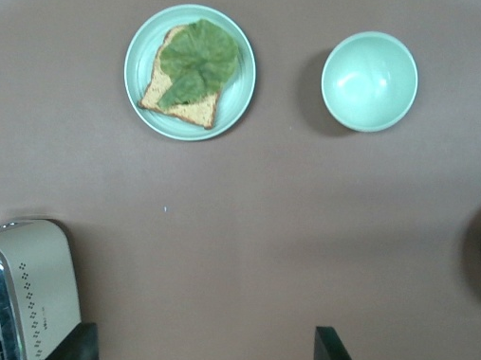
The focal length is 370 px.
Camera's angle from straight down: 2°
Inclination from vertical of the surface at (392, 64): 50°
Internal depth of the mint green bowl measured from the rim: 3.1cm
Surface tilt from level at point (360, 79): 4°
